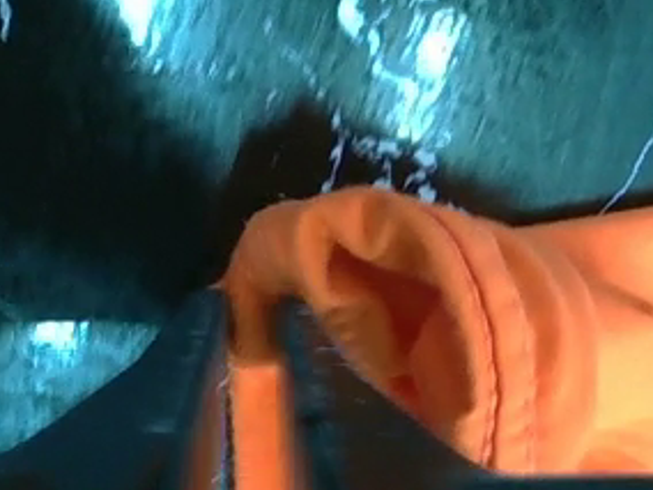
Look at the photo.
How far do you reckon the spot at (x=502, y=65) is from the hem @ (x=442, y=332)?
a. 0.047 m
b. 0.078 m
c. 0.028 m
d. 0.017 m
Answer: a. 0.047 m
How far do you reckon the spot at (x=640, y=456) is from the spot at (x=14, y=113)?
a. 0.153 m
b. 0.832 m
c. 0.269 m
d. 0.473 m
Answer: a. 0.153 m
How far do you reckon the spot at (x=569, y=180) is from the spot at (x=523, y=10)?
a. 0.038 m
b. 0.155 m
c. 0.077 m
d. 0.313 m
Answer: a. 0.038 m
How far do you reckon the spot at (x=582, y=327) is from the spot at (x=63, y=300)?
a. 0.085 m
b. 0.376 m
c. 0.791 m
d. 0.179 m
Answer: a. 0.085 m
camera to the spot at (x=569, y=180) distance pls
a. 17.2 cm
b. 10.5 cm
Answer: a. 17.2 cm
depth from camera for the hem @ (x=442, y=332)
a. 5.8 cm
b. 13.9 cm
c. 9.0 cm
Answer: b. 13.9 cm
